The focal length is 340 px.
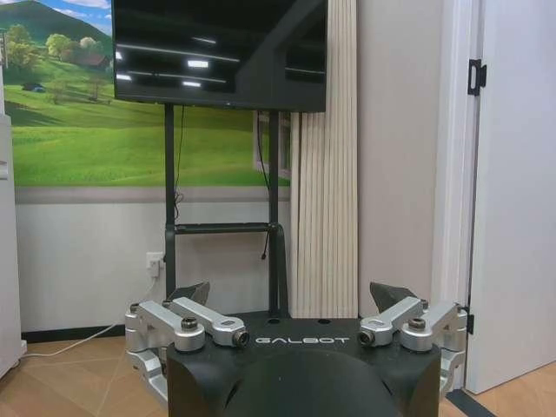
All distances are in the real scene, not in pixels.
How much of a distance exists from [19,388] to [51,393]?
0.137m

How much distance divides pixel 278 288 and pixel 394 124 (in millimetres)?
996

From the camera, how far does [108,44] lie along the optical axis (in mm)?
1610

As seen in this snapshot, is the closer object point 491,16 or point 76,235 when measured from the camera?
point 491,16

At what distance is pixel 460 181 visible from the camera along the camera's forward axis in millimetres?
1243

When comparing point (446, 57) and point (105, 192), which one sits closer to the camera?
point (446, 57)

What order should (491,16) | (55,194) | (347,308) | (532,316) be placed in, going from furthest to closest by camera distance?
(347,308)
(55,194)
(532,316)
(491,16)

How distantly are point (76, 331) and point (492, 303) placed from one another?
188.5 centimetres

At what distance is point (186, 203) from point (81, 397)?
0.935 metres

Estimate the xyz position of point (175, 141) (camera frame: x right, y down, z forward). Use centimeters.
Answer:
(-50.2, -35.5, 173.5)

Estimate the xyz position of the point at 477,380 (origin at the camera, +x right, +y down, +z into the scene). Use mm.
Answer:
(778, 651, 1289)

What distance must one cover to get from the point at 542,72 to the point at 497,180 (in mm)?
469

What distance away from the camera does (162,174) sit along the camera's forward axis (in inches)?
68.34

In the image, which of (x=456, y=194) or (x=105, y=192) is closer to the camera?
(x=456, y=194)

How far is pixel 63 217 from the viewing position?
1.647 meters

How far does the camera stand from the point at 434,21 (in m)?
1.300

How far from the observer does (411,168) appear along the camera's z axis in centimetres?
145.3

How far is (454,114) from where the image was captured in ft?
3.999

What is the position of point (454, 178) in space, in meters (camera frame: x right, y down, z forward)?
(0.663, -0.118, 1.239)

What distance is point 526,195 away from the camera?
1321 mm

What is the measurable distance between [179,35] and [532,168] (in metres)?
1.546

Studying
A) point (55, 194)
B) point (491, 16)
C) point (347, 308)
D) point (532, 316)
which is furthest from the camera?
point (347, 308)

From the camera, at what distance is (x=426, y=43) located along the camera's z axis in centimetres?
134.2
